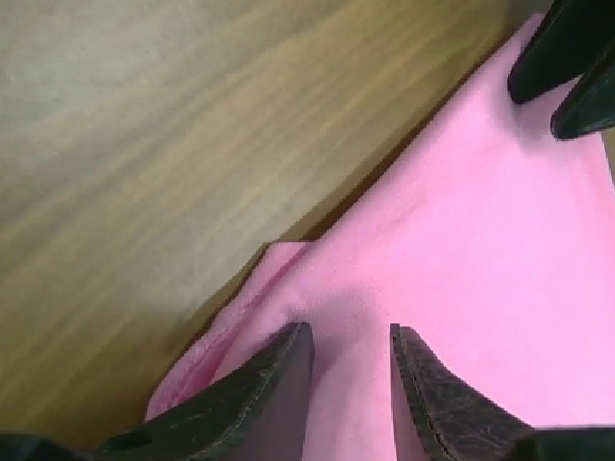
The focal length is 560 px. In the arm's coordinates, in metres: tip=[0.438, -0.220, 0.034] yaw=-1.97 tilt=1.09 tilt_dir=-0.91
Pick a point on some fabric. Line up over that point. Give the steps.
Fabric: at (487, 244)
Where the gripper would land: (313, 330)
Gap right in the picture ≈ 0.086 m
Gap up in the picture ≈ 0.028 m
Picture right, in the arm's axes = (cos(yaw), sin(yaw)) = (cos(-1.97), sin(-1.97)) = (-0.389, -0.921)
Picture up, in the arm's axes = (-sin(yaw), cos(yaw)) = (0.921, -0.389)
Move = gap right × picture right + gap up × picture up = 0.086 × (-0.389, -0.921) + 0.028 × (0.921, -0.389) = (-0.008, -0.090) m
Goal = tip + move = (0.438, -0.220) + (-0.008, -0.090) = (0.430, -0.310) m
Length of the move = √((-0.008)² + (-0.090)²) = 0.090 m
Lined up before moving (within 0.02 m)? 0.090 ≥ 0.02, so no
